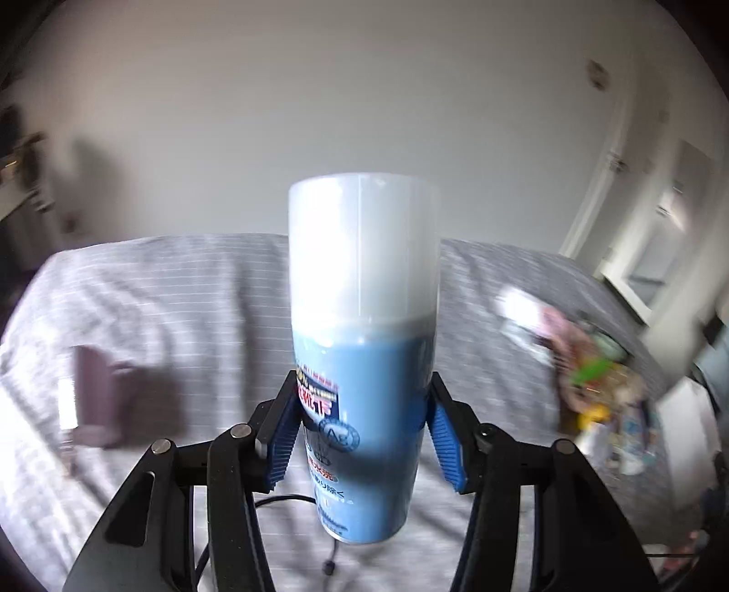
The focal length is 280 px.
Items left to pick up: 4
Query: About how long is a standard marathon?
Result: About 42 kilometres
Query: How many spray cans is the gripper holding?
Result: Just one
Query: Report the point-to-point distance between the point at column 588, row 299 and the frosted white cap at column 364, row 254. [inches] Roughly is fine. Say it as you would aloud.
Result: thirty-one inches
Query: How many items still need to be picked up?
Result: 4 items
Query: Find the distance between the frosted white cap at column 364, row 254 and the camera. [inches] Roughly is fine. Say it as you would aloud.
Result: three inches
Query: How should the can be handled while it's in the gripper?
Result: Hold it firmly around the body without squeezing hard enough to dent it.
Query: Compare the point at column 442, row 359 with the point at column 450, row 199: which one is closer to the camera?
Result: the point at column 442, row 359
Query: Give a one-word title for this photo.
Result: Gripped
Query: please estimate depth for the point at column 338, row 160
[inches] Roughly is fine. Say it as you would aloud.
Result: thirty-nine inches
